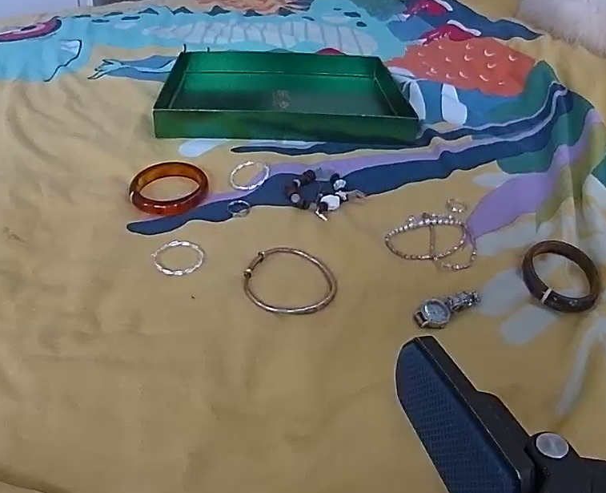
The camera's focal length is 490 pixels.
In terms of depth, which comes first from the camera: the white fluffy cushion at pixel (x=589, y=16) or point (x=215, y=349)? Point (x=215, y=349) is closest.
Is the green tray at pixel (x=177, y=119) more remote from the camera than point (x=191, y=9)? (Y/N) N
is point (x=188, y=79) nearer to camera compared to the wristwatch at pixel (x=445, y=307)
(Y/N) N
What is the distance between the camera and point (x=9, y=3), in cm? Roughly 194.4 cm from the viewpoint.
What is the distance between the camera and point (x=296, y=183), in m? Roughly 0.453 m.
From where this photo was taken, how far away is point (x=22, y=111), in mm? It's roughly 561 mm from the lens.
